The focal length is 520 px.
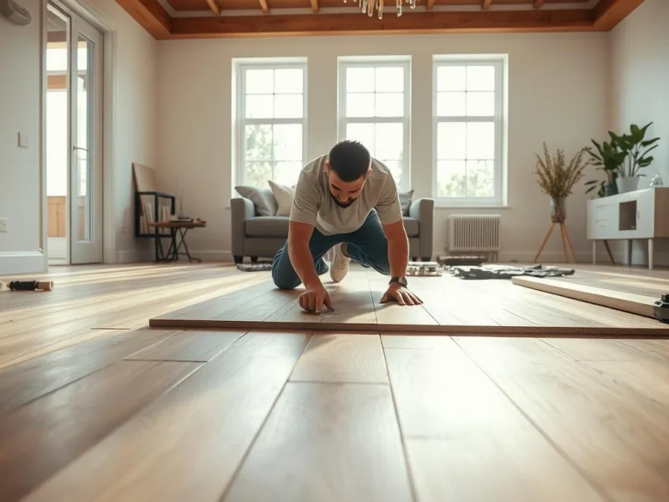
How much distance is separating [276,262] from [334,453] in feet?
7.15

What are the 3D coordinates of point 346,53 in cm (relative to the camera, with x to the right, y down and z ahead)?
(16, -265, 705)

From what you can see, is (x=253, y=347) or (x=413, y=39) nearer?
(x=253, y=347)

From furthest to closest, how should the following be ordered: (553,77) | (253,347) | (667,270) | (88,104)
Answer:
(553,77), (88,104), (667,270), (253,347)

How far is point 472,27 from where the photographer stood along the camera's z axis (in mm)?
6787

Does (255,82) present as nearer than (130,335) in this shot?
No

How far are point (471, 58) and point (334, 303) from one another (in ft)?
19.9

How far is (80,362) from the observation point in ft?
3.55

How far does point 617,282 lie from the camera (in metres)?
3.40

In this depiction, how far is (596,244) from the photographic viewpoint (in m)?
6.76

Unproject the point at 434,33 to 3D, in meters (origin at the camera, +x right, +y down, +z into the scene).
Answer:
(1.32, -2.87, 6.95)

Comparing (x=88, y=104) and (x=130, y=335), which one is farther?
(x=88, y=104)

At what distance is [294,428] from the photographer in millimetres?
693

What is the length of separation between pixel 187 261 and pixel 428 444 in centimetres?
634

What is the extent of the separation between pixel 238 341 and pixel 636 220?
525cm

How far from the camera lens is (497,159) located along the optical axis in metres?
7.19

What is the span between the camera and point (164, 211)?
6.61 meters

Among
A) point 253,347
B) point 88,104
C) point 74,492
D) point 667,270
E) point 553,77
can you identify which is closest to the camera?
point 74,492

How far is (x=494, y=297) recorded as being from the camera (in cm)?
235

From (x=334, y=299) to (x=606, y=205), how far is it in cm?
491

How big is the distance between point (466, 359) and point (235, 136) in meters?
6.70

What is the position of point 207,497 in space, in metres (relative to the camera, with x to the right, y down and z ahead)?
(-0.12, 0.23, 0.50)

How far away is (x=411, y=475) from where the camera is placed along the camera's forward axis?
547 mm
